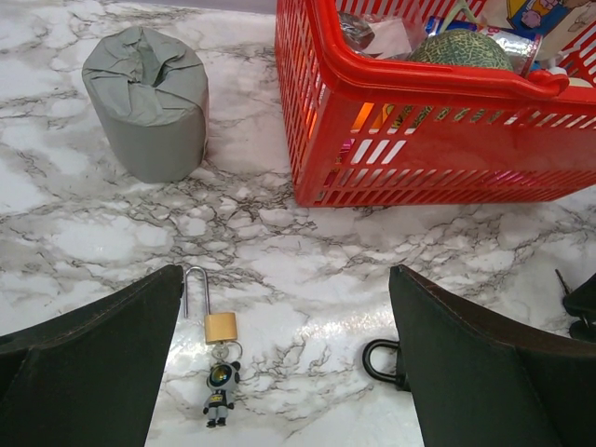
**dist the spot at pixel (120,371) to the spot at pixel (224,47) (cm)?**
50.5

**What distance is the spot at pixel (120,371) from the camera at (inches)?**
3.9

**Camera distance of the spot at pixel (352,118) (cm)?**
25.7

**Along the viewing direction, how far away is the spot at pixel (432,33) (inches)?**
17.3

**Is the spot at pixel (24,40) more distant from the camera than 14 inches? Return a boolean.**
True

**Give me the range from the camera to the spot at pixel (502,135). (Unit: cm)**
30.5

